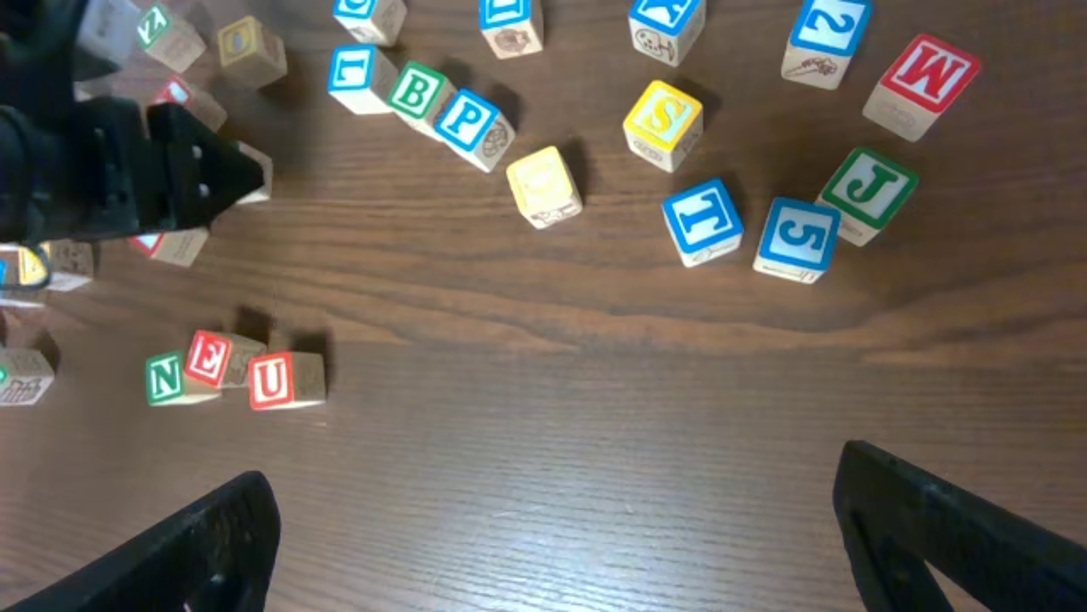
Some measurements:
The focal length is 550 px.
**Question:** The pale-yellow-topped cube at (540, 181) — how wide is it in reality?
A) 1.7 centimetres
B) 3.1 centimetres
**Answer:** B)

